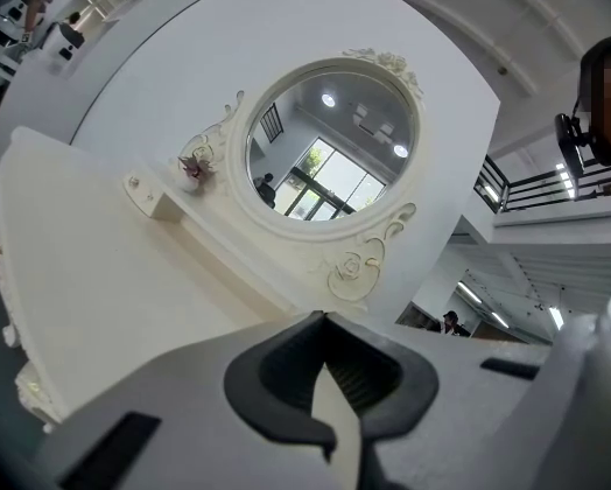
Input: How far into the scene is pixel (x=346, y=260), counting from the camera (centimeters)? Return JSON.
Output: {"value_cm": 40.3}
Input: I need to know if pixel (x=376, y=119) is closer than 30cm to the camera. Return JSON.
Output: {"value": false}
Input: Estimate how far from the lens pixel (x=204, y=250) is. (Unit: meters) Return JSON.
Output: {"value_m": 0.426}
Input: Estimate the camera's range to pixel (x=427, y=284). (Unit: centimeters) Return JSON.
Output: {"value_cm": 320.5}
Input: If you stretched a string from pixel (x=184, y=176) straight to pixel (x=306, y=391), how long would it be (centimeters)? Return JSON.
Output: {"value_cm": 46.0}
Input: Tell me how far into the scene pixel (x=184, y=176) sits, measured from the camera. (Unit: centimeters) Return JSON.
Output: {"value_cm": 35.9}
